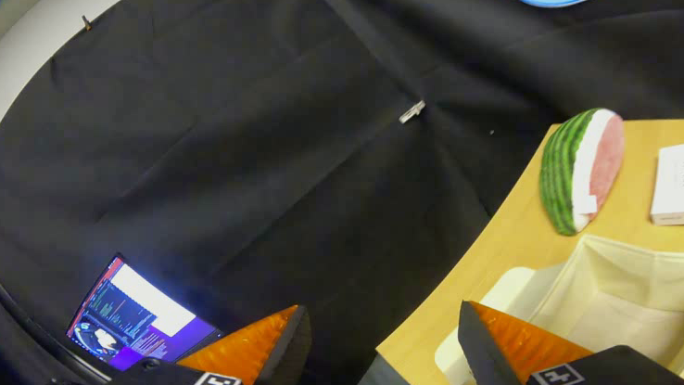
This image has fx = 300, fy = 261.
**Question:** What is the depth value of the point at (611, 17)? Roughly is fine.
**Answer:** 35 cm

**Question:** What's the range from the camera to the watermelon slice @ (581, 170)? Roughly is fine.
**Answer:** 39 cm

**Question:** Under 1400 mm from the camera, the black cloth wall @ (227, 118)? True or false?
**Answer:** true

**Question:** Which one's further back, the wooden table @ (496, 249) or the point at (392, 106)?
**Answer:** the point at (392, 106)

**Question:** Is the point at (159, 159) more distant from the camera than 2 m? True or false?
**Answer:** false

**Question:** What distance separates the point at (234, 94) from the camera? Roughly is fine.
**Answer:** 89 cm

